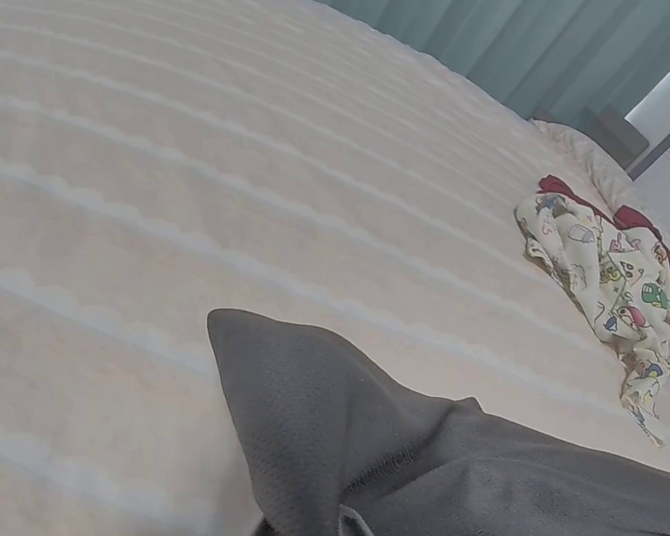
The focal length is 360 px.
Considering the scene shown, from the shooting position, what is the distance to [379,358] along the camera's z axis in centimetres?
23.0

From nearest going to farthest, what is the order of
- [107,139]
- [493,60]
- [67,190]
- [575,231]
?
[67,190] < [107,139] < [575,231] < [493,60]

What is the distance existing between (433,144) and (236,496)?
0.518 m

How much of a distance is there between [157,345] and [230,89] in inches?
12.51

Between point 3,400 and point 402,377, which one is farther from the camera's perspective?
point 402,377

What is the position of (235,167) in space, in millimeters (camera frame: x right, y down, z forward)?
(-80, -85, 290)

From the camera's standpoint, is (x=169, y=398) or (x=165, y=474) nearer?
(x=165, y=474)

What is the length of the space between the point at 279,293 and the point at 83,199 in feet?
0.477

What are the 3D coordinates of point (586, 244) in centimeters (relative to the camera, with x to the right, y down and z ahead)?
(33.3, -4.1, 43.0)

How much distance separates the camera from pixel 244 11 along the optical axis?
24.30 inches

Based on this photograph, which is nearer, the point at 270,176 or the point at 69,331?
the point at 69,331

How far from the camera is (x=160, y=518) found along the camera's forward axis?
120 millimetres

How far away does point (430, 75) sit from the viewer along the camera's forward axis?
2.805 feet

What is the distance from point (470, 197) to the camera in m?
0.462

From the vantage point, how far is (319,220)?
293mm

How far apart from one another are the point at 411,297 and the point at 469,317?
6.2 centimetres

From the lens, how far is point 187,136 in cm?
29.1

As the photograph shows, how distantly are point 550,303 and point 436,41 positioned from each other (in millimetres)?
1301

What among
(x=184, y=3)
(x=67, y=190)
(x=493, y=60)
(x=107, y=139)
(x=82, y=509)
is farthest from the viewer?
(x=493, y=60)

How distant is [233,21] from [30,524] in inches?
27.41

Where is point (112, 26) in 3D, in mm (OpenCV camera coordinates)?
(-283, -334, 388)

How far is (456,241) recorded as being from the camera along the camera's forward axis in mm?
372

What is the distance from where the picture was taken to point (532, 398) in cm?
27.6
